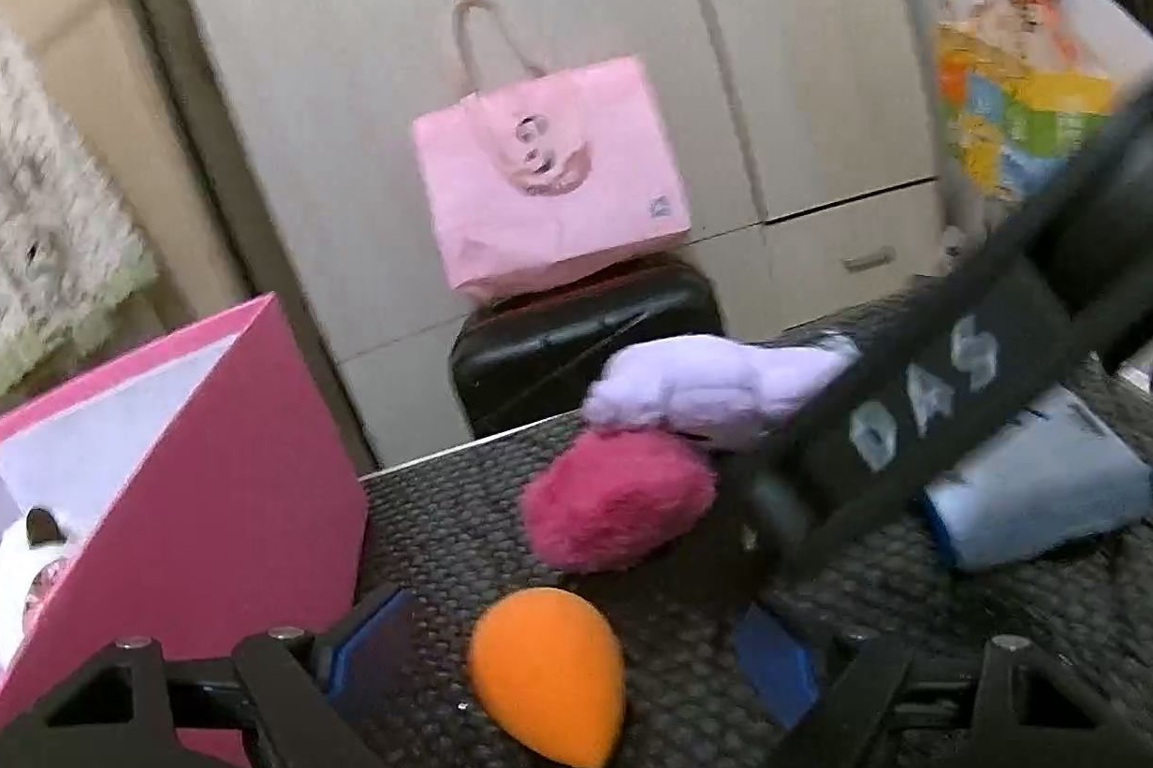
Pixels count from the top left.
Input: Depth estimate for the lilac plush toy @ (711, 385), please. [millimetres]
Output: 228 mm
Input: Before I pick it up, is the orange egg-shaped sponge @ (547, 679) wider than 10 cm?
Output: no
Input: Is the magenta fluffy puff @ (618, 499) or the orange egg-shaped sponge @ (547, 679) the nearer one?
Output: the orange egg-shaped sponge
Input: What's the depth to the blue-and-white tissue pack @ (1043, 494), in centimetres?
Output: 17.4 cm
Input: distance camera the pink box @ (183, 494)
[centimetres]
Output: 16.3 cm
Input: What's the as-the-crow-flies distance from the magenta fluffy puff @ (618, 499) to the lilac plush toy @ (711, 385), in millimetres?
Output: 50 mm
